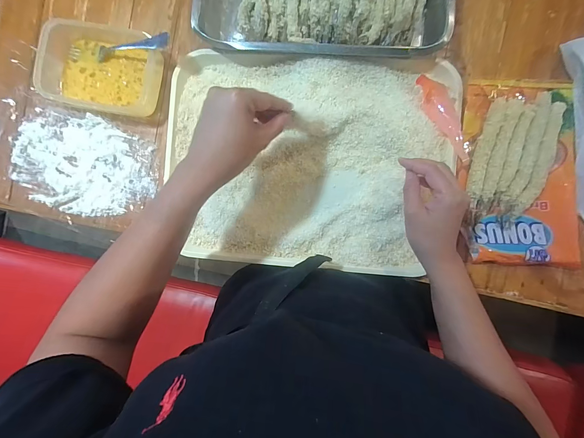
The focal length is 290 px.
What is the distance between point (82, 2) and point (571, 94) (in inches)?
28.99

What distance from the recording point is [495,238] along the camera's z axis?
1.298 feet

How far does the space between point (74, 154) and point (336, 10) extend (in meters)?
0.452

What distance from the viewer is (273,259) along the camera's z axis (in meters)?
0.421

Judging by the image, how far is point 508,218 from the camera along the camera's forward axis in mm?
396

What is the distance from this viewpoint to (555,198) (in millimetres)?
398

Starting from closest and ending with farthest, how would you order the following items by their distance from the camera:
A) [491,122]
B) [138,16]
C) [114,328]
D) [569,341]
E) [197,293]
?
1. [114,328]
2. [491,122]
3. [138,16]
4. [197,293]
5. [569,341]

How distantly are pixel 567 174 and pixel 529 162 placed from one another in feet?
0.195

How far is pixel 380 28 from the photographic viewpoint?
15.64 inches

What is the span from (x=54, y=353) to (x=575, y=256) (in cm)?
58.3

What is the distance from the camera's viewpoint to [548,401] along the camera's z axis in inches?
25.21

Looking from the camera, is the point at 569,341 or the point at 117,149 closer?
the point at 117,149

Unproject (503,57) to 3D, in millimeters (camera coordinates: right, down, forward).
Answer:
(301, -229, 407)

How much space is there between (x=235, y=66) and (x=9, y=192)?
0.417m

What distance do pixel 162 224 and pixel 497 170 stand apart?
429 mm

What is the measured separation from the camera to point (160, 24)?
443mm

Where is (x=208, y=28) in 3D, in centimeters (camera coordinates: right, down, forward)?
(-11.8, -26.9, 40.4)

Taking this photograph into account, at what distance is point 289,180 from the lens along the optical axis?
416mm

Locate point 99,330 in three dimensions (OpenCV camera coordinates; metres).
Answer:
(-0.171, 0.100, 0.255)

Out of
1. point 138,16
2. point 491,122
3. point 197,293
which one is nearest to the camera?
point 491,122

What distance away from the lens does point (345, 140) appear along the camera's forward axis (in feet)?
1.336

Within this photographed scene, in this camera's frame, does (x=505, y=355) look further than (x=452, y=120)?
No
